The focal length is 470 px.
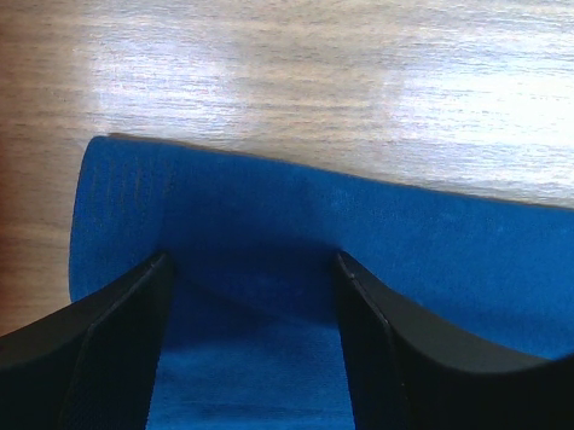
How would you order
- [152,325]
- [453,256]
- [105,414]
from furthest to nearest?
[453,256], [152,325], [105,414]

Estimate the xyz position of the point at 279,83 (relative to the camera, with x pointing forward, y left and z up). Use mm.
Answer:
(139, 2, 39)

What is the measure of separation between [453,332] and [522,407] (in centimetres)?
4.1

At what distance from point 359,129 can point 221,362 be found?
3.54 inches

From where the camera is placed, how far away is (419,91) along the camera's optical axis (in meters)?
0.14

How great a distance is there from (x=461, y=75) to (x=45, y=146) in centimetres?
12.8

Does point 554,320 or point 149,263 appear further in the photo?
point 554,320

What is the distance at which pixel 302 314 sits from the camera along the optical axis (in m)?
0.16

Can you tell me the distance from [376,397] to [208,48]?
0.10m

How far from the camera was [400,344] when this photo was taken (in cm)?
7.9

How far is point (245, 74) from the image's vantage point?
13.8cm

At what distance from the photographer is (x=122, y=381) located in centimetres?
10.2

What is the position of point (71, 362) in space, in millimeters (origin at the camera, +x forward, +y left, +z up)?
(76, 35, -24)

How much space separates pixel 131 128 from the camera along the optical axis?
142mm

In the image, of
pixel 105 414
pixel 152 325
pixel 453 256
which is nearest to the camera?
pixel 105 414

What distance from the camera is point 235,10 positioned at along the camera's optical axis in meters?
0.13

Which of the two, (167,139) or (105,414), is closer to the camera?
(105,414)

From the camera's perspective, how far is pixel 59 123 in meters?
0.14

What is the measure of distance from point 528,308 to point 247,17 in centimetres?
12.8

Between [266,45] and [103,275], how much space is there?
89 millimetres

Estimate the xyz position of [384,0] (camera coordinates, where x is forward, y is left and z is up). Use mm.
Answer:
(133, -28, 61)

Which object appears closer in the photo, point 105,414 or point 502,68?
point 105,414

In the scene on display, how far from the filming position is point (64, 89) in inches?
5.44
